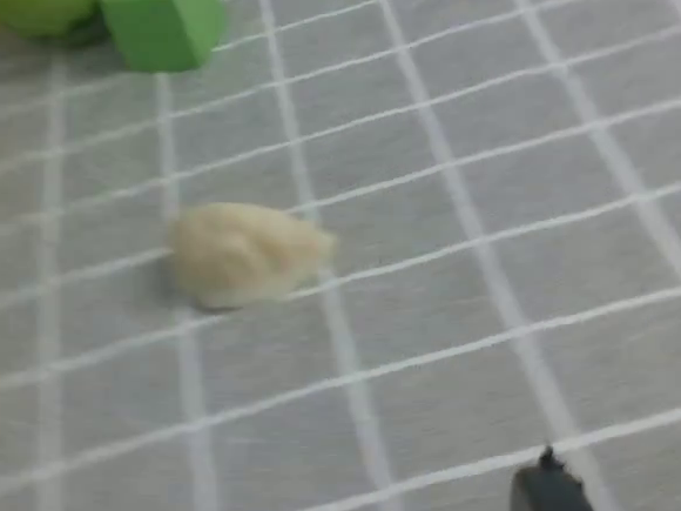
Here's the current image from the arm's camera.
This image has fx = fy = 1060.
Input: depth from camera for the cream dumpling seen at (248,254)
Options: 12.7 inches | 7.7 inches | 4.7 inches | 20.9 inches
Output: 12.7 inches
Input: Say the depth of pixel (477,302).
Options: 12.0 inches | 29.2 inches | 18.7 inches | 7.7 inches
Output: 12.0 inches
Input: Estimate the distance between the camera and pixel (660,354).
Options: 5.1 inches | 23.1 inches | 10.9 inches | 49.3 inches
Output: 10.9 inches
Input: What is the distance between the camera and pixel (440,188)?
Options: 3.5 inches | 6.9 inches | 13.5 inches
Output: 13.5 inches
Input: At what distance from the camera does pixel (479,277) appear?
Options: 5.9 inches | 2.8 inches | 12.3 inches | 25.6 inches
Output: 12.3 inches
